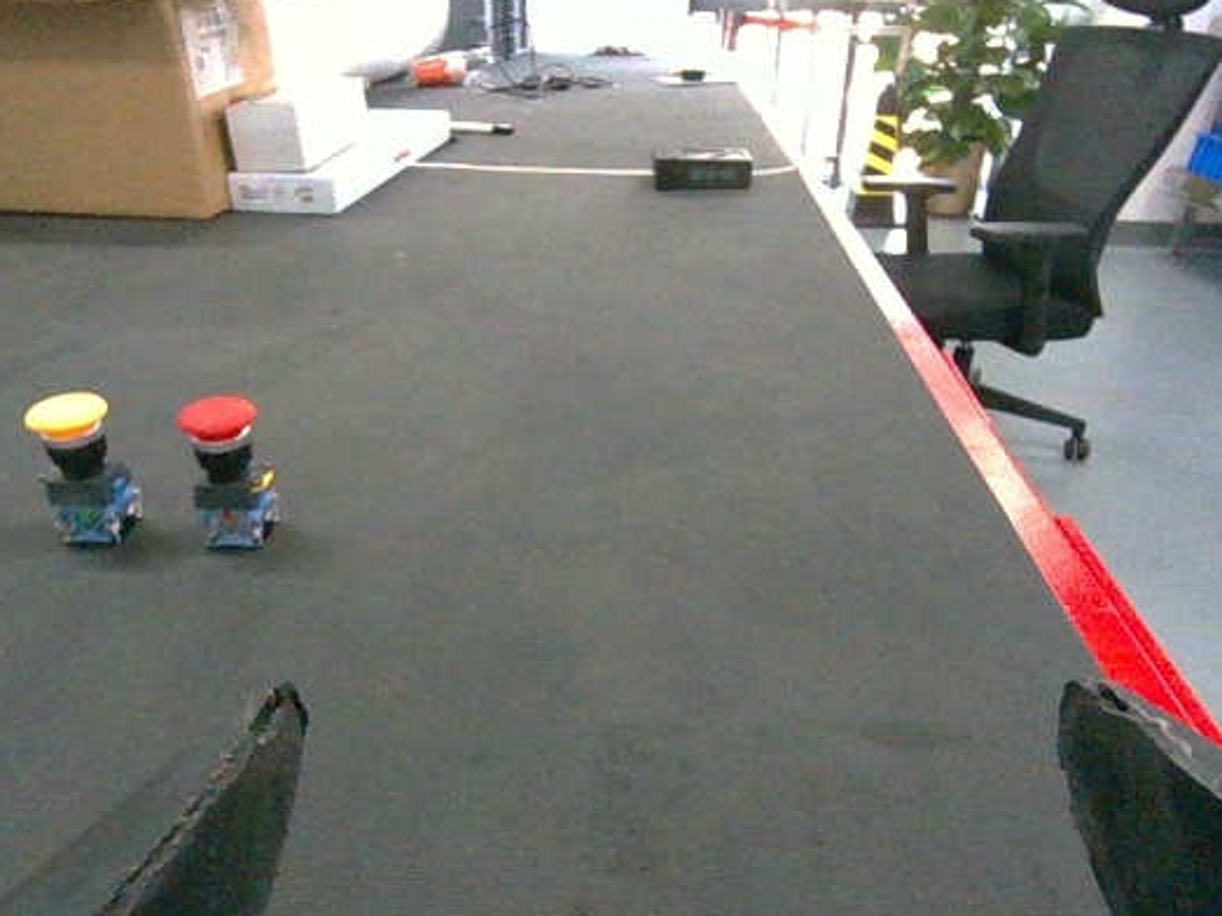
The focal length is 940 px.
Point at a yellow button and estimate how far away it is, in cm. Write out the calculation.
Position in the image: (64, 417)
Edges: (26, 417), (101, 417)
Size in the image = 101 - 26 = 75 px
True size ≈ 3.8 cm
Depth = focal length * true size / size in the image = 940 * 3.8 / 75 = 47.6 cm
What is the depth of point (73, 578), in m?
0.493
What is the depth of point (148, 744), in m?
0.392
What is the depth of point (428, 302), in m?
0.893
